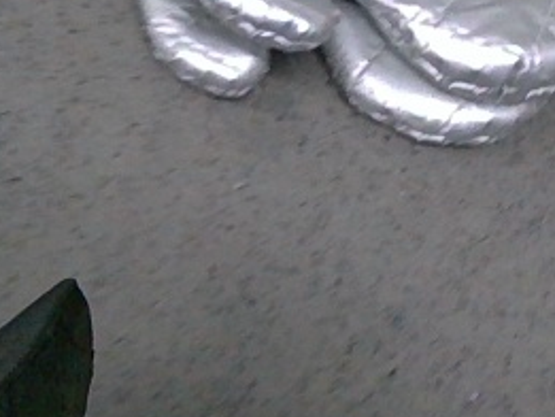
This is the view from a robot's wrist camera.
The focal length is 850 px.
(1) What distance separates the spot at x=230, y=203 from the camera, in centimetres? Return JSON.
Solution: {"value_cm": 28.6}
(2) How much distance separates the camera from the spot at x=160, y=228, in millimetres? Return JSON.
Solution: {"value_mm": 278}
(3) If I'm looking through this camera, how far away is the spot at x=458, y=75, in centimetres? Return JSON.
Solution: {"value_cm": 28.3}
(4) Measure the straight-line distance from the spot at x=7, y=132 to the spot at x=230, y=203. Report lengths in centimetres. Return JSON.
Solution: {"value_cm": 7.5}
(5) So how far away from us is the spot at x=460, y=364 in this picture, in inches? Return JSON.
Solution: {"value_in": 10.9}
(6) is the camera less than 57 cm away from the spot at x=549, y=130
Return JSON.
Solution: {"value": true}
